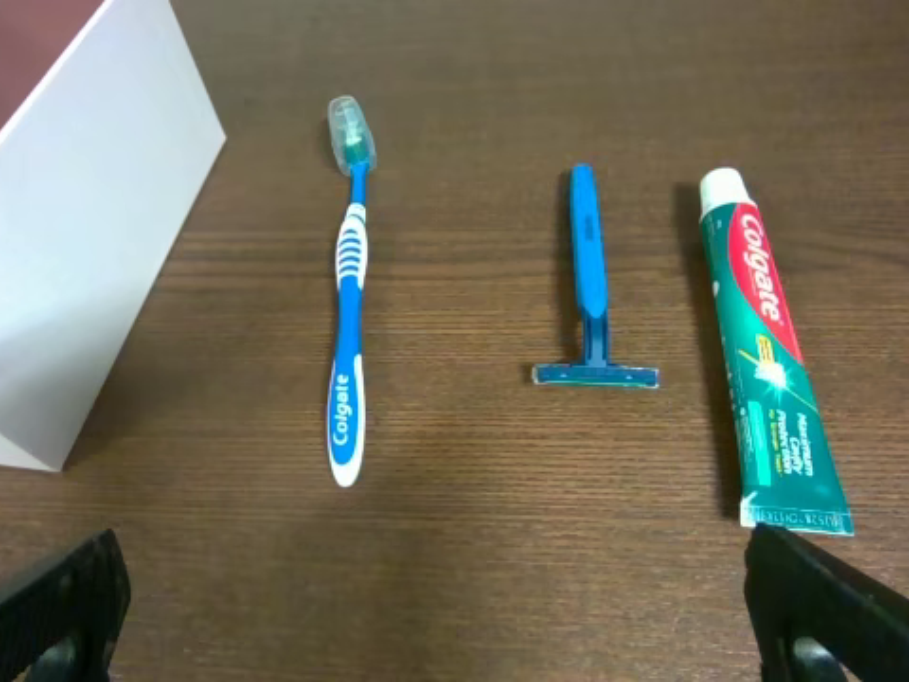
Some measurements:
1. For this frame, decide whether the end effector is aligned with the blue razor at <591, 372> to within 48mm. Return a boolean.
False
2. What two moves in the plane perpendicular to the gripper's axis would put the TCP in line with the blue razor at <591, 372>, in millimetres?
60mm right; 30mm down.
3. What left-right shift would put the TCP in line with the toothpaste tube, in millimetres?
113mm right.
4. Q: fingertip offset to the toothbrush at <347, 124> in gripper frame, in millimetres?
36mm left; 43mm up; 233mm forward.
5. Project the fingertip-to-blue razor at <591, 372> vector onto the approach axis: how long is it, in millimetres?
121mm.
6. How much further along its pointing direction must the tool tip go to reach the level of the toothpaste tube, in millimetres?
78mm.
